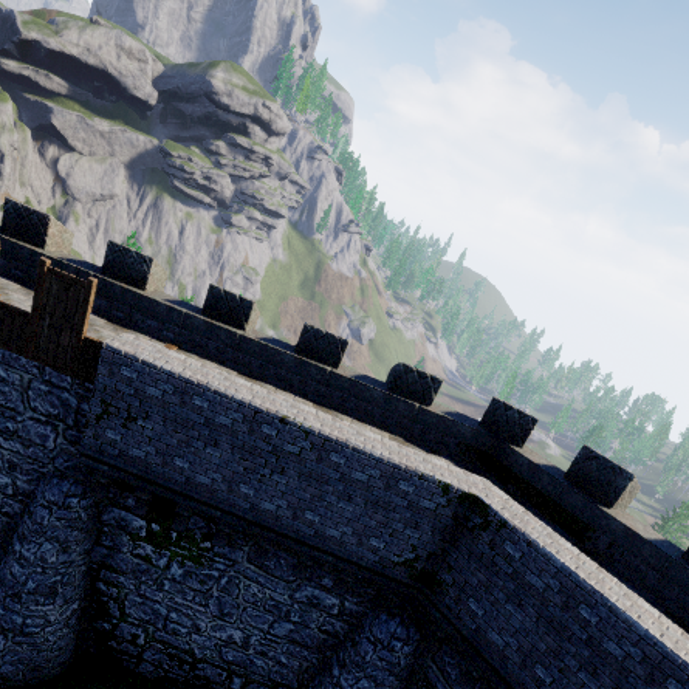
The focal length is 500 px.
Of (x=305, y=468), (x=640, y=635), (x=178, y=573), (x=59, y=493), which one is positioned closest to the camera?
(x=640, y=635)

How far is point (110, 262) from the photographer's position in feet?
45.6

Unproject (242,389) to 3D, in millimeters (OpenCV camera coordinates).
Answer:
(-2162, 995, 10243)

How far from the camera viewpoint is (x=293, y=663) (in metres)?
11.7

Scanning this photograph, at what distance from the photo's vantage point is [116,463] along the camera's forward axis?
10.3 m

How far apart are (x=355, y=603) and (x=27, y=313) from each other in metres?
9.74

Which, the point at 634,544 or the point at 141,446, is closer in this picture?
the point at 141,446

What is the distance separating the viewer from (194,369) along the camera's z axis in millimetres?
10272

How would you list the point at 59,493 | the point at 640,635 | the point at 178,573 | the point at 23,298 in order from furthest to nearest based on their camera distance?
the point at 23,298, the point at 178,573, the point at 59,493, the point at 640,635

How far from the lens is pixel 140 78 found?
8469 cm

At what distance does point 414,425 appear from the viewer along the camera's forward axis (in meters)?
14.1

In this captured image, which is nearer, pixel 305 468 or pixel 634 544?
pixel 305 468

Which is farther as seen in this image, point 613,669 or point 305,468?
point 305,468

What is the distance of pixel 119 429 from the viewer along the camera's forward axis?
10.2m

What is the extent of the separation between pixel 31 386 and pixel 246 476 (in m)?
5.23

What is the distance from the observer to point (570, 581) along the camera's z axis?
832cm

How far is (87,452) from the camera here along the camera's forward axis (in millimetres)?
10325

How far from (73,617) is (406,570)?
828 cm

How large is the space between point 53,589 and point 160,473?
403 cm

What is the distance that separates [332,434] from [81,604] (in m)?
8.10

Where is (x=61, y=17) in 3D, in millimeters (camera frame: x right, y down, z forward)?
(-43693, -49214, 81352)

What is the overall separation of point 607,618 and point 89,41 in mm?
98739

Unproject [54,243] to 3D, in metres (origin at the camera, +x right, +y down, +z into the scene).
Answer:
(-8.27, -2.76, 14.29)
